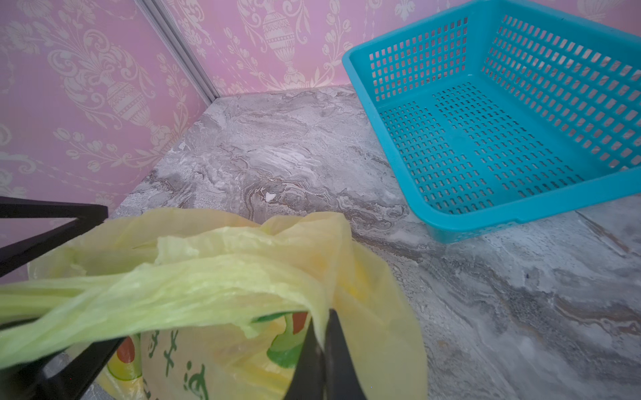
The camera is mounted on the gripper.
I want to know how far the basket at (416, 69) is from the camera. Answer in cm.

The camera is 41 cm from the basket at (416, 69).

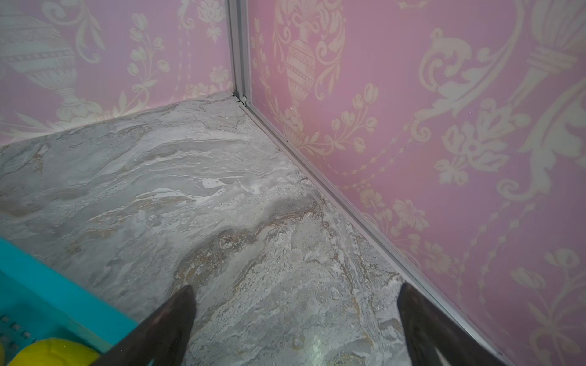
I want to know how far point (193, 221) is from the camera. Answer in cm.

The camera is 28 cm from point (193, 221).

